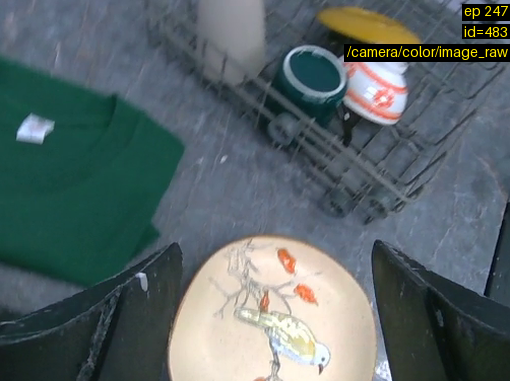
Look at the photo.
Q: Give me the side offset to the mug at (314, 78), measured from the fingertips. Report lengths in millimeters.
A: right by 38 millimeters
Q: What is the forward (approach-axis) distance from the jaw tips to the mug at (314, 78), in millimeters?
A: about 287 millimeters
